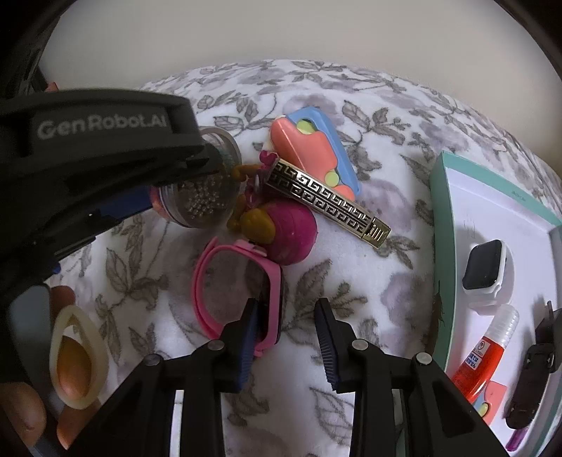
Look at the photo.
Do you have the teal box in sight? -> yes
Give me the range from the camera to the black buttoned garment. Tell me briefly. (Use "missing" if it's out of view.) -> missing
